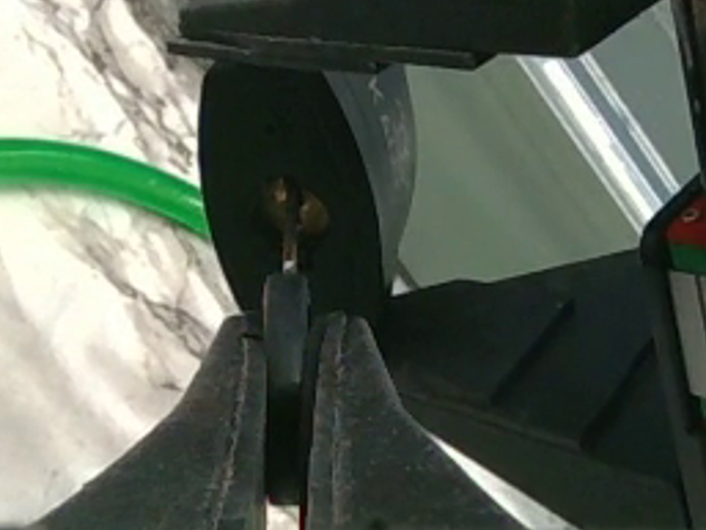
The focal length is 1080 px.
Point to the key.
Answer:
(289, 262)

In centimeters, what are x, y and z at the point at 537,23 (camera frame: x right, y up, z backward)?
(2.2, 2.8, -12.5)

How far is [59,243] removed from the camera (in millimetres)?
318

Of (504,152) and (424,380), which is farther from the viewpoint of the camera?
(504,152)

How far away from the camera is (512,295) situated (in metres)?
0.194

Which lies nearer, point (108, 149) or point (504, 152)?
point (108, 149)

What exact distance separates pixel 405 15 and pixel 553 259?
10.46 inches

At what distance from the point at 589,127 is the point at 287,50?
0.210 meters

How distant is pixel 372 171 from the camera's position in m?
0.174

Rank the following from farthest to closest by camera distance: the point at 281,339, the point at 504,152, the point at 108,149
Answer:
the point at 504,152
the point at 108,149
the point at 281,339

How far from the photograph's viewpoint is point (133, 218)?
34.4 centimetres

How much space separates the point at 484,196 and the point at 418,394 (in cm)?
21.8

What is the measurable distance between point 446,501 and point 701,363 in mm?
63

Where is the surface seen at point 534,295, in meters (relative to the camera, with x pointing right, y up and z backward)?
(0.032, -0.005, -0.192)

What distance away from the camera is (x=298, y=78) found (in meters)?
0.167

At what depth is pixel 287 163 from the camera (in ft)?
0.577

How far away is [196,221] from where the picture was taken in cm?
35.6

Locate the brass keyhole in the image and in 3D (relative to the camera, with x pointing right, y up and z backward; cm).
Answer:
[287,201], at (-1.1, 1.1, -18.0)

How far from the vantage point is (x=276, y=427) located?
129mm
